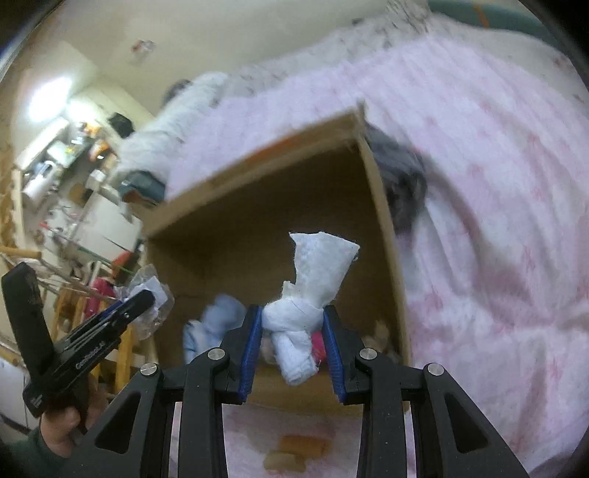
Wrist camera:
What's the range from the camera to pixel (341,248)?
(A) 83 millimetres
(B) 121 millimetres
B
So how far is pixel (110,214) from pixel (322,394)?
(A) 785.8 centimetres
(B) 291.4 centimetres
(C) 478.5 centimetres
B
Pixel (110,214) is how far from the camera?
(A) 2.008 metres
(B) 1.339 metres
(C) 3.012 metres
A
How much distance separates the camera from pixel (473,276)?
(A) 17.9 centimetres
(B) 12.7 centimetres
A
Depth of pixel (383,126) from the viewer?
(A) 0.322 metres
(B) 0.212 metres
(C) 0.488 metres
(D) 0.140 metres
A
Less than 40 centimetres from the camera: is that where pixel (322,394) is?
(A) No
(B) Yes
B
